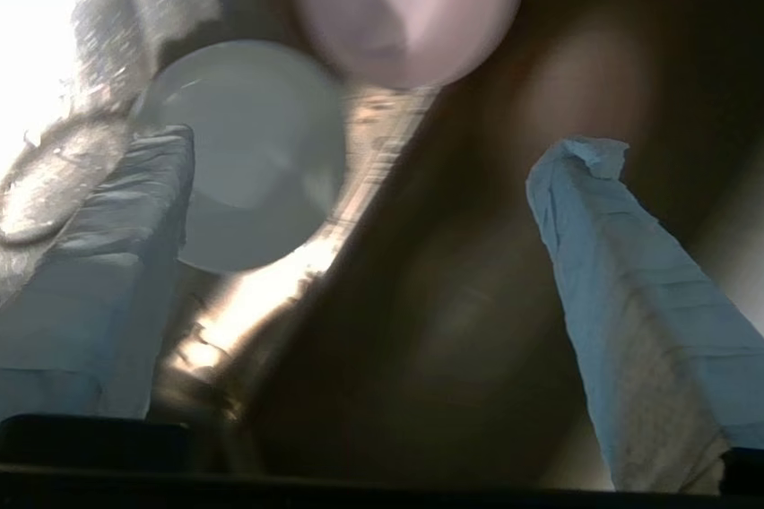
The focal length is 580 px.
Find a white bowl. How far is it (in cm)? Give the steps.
Position in the image: (247, 90)
Endpoints: (215, 45), (287, 252)
Span in pixels = sqrt((287 - 215)^2 + (252 - 45)^2) = 219 px
True span ≈ 13.8 cm
Distance = focal length * true span / span in pixels = 580 * 13.8 / 219 = 36.5 cm
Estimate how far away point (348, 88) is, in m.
0.38
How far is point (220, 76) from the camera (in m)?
0.35
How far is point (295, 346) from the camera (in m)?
0.38
